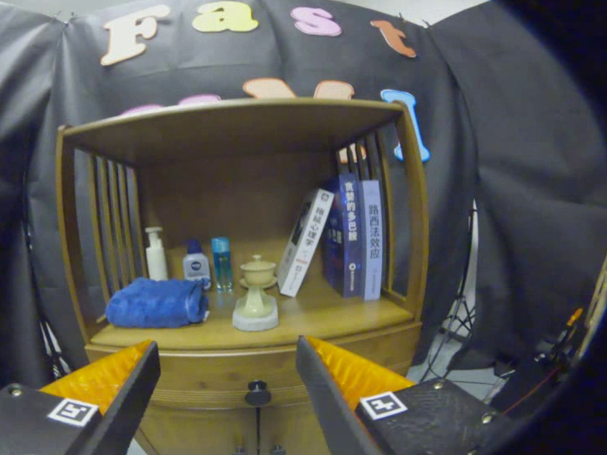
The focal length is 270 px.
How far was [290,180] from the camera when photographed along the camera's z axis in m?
0.70

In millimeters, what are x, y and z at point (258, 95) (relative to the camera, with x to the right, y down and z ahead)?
(-104, -444, 701)

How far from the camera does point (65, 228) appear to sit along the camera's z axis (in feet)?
0.87

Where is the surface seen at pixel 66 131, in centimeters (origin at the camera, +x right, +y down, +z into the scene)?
(-33.3, -17.6, 26.1)

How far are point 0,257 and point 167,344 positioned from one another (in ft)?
1.90

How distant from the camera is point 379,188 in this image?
19.43 inches

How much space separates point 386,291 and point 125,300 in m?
0.47

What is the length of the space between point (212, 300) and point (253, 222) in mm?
258

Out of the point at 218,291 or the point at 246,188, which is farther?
the point at 246,188

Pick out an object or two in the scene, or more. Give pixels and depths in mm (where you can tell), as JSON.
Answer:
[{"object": "wooden cabinet", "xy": [242, 295]}, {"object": "countertop", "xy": [330, 313], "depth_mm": 451}]

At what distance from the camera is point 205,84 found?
2.183 ft

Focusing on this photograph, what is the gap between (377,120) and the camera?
0.45 metres

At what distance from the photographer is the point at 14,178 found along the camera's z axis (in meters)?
0.41

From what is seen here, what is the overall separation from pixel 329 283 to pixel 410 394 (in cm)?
56.1

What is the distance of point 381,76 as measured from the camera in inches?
32.72

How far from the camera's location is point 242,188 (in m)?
0.67

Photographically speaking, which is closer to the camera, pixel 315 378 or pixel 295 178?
pixel 315 378

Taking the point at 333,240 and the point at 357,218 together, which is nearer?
the point at 357,218
